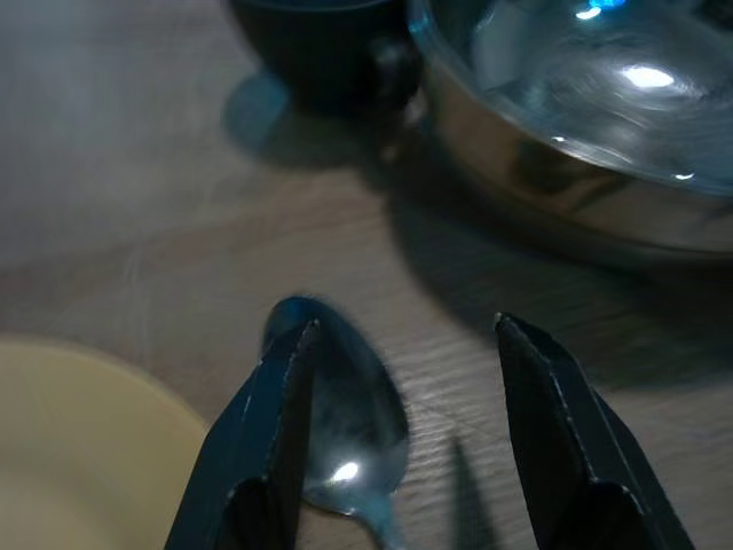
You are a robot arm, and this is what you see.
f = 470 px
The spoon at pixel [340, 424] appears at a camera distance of 12.8cm.
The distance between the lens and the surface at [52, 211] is 18.2cm.
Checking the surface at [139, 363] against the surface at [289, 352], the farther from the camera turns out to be the surface at [139, 363].
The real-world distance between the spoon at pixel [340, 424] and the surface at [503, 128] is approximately 8.8cm.
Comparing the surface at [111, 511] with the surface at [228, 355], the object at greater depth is the surface at [228, 355].
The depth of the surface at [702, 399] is 13.3cm.
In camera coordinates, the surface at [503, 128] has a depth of 11.9cm.
